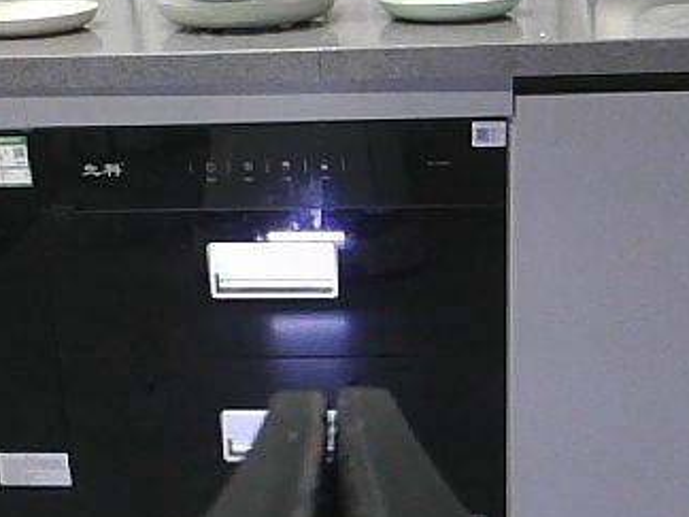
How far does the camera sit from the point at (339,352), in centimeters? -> 136.1 cm
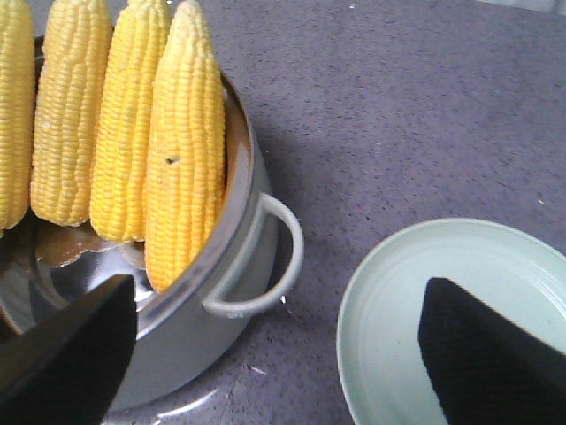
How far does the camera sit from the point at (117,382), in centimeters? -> 10.5 cm
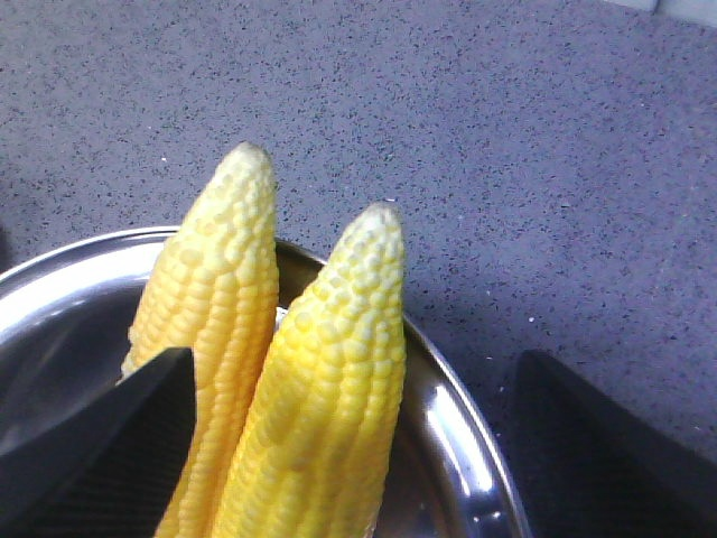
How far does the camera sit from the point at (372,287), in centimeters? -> 14.8 cm
